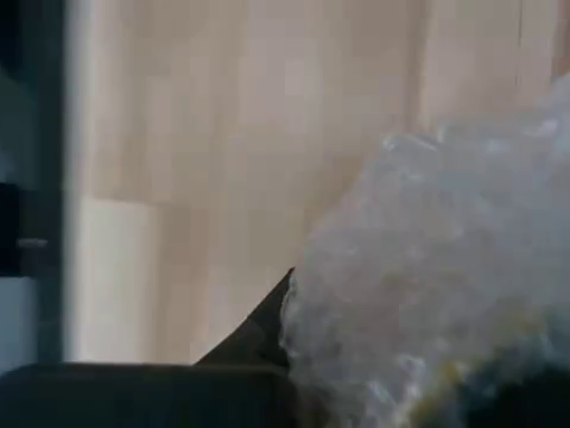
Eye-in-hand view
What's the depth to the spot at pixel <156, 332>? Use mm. From where the picture was taken, the spot at pixel <156, 332> is about 171 millimetres away.
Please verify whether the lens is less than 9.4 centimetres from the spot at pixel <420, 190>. No.
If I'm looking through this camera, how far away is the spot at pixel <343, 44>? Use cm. In camera coordinates, the spot at pixel <343, 44> has a depth of 15.6 centimetres.
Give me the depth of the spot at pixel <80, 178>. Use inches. The estimated depth of the spot at pixel <80, 178> from the camera is 6.6 inches.
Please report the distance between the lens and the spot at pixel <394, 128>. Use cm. The spot at pixel <394, 128> lies at roughly 15.8 centimetres from the camera.
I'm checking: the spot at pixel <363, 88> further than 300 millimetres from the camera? No.
